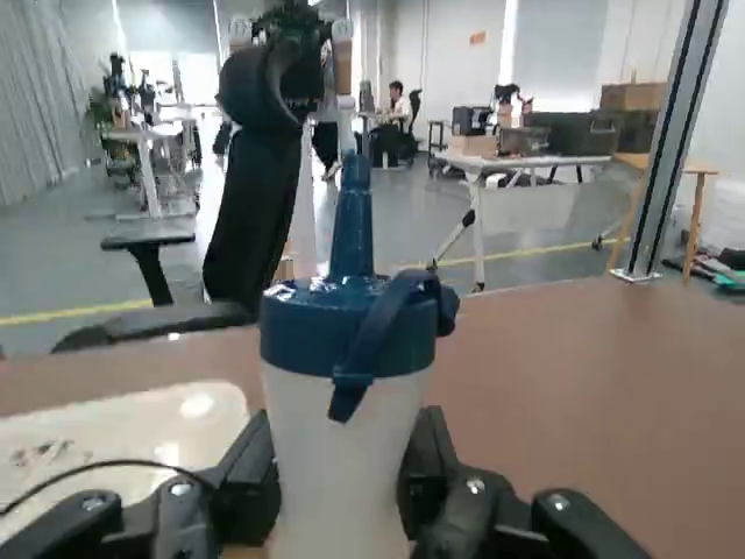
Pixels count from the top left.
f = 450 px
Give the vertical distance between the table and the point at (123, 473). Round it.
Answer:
It's 6 centimetres up.
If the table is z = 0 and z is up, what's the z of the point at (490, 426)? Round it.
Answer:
Its height is 0 centimetres.
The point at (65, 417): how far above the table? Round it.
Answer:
Its height is 6 centimetres.
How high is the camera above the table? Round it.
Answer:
It's 28 centimetres up.
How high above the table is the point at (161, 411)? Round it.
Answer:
Its height is 6 centimetres.
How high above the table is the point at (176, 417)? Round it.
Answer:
It's 6 centimetres up.
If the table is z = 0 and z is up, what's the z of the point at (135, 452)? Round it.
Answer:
Its height is 6 centimetres.
